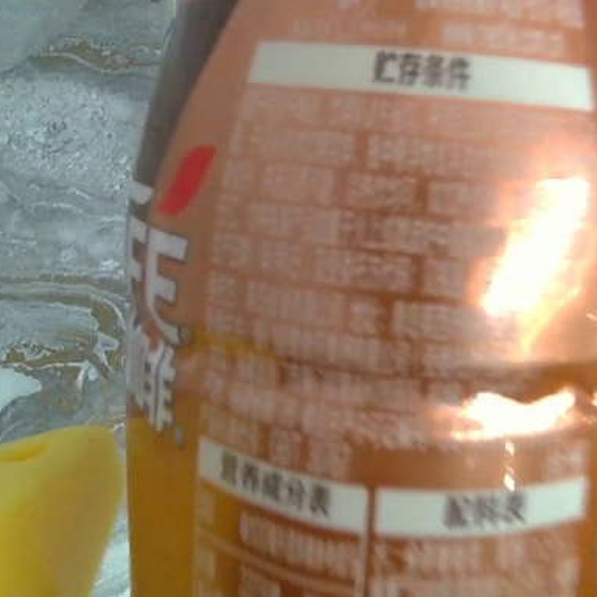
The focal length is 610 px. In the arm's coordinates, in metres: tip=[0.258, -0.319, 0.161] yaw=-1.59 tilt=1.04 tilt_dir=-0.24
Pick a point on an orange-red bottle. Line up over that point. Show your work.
Orange-red bottle: pixel (400, 219)
Going straight down, the gripper lands at: (245, 542)
Error right in the image ≈ -0.016 m, after correcting for the viewing angle (in raw pixels, the point is right of the landing spot)
Error up in the image ≈ 0.011 m
Image right, in the arm's axes = (cos(yaw), sin(yaw)) = (cos(-1.59), sin(-1.59)) = (-0.019, -1.000)
Image up, in the arm's axes = (-sin(yaw), cos(yaw)) = (1.000, -0.019)
Move = error right × image right + error up × image up = -0.016 × (-0.019, -1.000) + 0.011 × (1.000, -0.019) = (0.011, 0.016) m
New position = tip + move = (0.258, -0.319) + (0.011, 0.016) = (0.269, -0.303) m
Distance to move = √(0.011² + 0.016²) = 0.019 m
Lined up before moving (within 0.02 m)? 0.019 < 0.02, so yes
